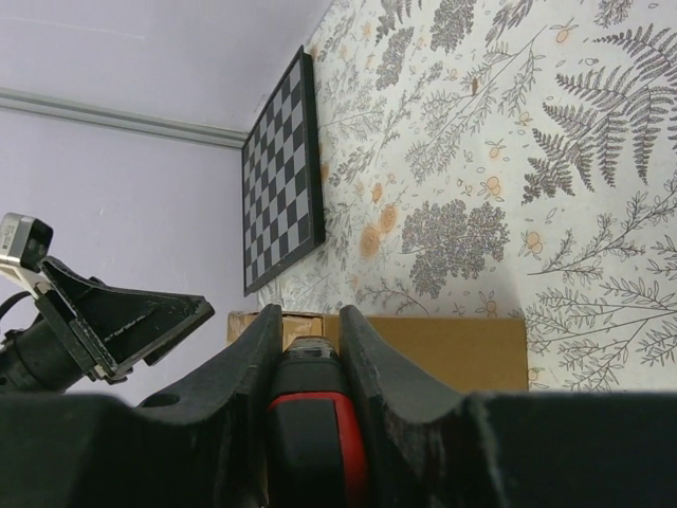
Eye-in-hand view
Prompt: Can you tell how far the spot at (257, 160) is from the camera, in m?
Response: approximately 0.832 m

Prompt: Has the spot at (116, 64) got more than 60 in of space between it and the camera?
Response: nope

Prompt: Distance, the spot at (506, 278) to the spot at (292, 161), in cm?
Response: approximately 41.8 cm

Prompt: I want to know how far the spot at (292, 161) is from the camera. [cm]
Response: approximately 68.3 cm

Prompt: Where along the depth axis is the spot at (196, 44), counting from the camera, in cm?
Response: approximately 74.2 cm

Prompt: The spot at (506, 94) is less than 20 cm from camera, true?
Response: nope

